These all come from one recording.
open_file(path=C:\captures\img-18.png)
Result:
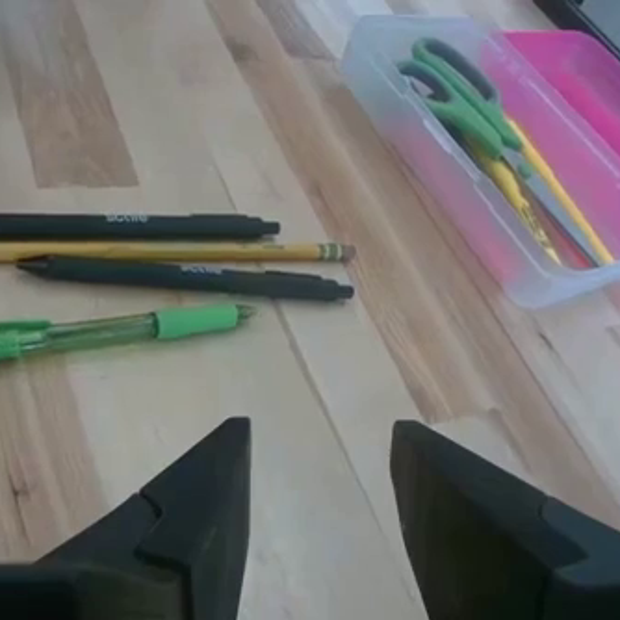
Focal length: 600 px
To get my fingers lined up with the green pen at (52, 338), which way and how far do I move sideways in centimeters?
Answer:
8.8cm to the left
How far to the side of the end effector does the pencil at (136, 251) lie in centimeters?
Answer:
6.6cm to the left
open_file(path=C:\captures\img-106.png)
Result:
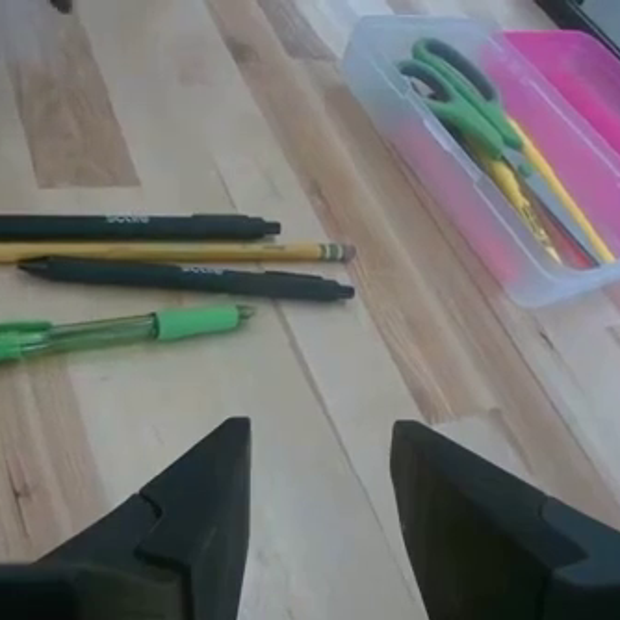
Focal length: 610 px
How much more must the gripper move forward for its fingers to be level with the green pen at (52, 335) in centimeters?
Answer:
11.0cm
